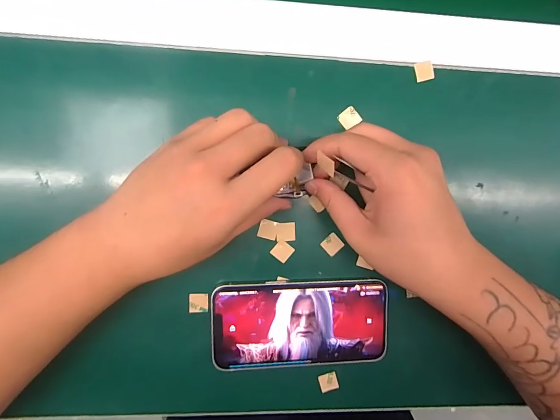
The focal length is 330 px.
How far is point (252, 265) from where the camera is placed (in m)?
0.270

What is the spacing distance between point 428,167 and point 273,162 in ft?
0.309

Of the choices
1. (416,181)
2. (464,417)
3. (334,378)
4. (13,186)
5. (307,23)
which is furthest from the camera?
(464,417)

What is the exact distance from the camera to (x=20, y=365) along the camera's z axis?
22.0cm

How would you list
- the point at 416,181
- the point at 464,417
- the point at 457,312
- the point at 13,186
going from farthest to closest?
the point at 464,417 > the point at 13,186 > the point at 457,312 > the point at 416,181

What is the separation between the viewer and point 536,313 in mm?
216

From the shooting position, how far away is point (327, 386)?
284 mm

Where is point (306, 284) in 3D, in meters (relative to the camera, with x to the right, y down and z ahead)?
(0.021, 0.061, 0.267)

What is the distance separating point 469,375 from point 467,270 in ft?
0.452

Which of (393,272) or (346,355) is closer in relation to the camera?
(393,272)

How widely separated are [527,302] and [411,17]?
1.824 feet

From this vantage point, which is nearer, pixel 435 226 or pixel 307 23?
pixel 435 226

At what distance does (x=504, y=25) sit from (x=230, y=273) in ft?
1.914

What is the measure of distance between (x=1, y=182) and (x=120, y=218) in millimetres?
123

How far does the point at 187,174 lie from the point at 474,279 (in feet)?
0.619

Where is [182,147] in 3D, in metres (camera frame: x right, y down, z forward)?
(-0.058, -0.037, 0.193)

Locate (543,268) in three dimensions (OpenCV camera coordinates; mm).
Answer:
(237, 53, 293)

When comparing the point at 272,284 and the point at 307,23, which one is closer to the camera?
the point at 272,284

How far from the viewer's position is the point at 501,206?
28.9cm

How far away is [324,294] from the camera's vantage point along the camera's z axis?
0.269 metres

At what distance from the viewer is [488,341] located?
0.724ft

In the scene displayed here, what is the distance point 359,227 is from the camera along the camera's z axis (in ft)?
0.727

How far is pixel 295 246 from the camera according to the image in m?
0.272
